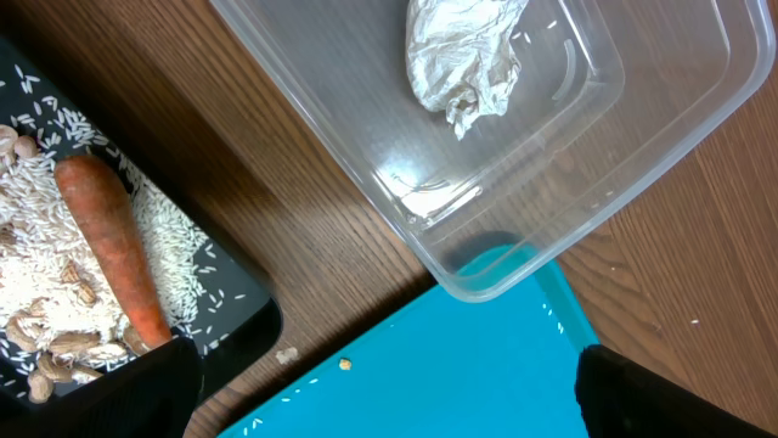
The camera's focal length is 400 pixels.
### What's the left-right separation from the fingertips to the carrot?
From here, 15 centimeters left.

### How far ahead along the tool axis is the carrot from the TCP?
11 centimeters more.

